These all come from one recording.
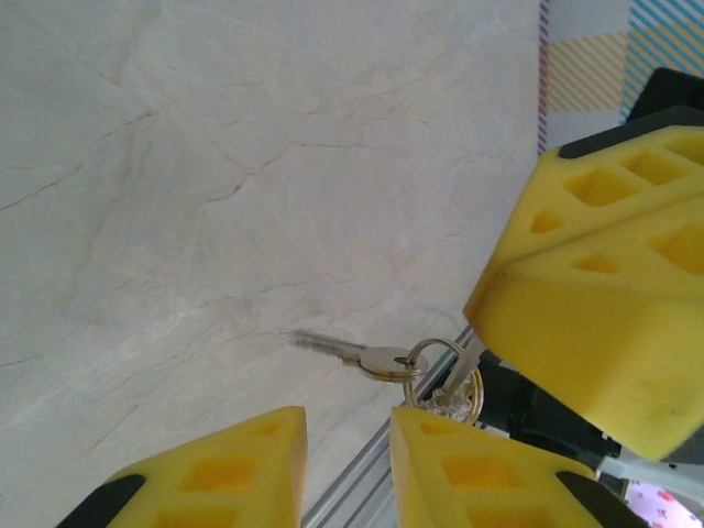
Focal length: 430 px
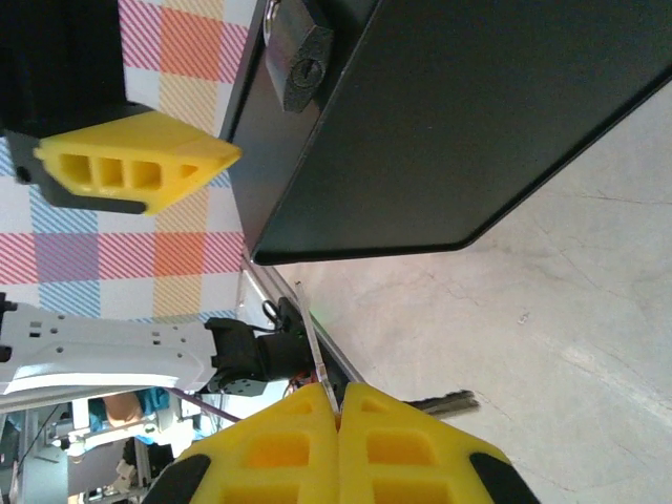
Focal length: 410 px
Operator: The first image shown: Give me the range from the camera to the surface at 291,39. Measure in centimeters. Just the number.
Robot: 23.0
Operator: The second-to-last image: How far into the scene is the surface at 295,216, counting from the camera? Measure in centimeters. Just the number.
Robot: 25.4
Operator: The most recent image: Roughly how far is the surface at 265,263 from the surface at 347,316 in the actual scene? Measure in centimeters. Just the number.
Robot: 25.3
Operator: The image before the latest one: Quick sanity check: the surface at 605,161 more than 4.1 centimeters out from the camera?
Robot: yep
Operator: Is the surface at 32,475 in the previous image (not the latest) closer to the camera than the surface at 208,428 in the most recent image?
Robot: yep
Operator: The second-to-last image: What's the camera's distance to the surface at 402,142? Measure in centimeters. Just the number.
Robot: 32.2
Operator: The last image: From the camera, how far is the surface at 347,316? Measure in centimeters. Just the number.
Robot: 47.5
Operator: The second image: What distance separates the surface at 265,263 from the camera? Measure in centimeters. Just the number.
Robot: 23.8
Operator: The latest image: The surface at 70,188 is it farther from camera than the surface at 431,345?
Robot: nope
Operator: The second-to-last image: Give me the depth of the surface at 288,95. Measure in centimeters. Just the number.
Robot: 23.5
